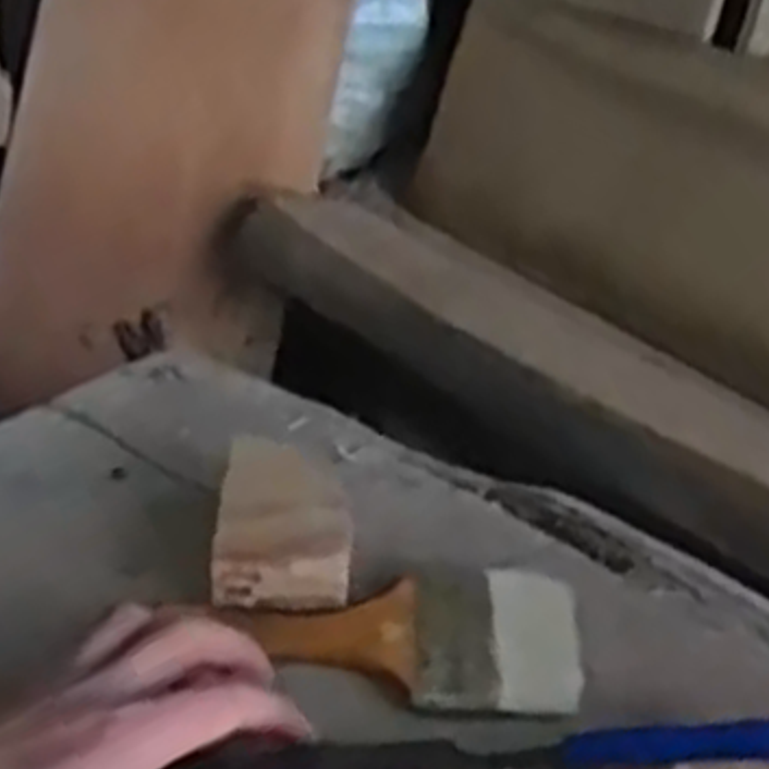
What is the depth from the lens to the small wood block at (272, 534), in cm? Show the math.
Edge pixels: (272, 438), (272, 611)
Physical span across the view ≈ 7.2 cm
Apparent span = 611 - 438 = 173 px
Focal length ≈ 1570 px
Depth = focal length × physical span / apparent span = 1570 × 7.2 / 173 = 65.3 cm
